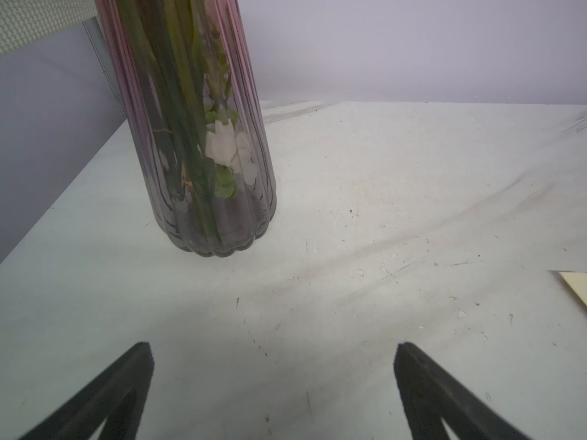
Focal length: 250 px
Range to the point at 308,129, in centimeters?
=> 33.6 cm.
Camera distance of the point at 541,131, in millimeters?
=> 341 mm.
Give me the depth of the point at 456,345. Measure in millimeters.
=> 167 mm.
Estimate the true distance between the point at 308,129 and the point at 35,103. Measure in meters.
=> 0.313 m.
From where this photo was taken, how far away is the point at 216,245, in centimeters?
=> 18.2 cm.
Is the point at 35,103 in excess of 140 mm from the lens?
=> Yes.
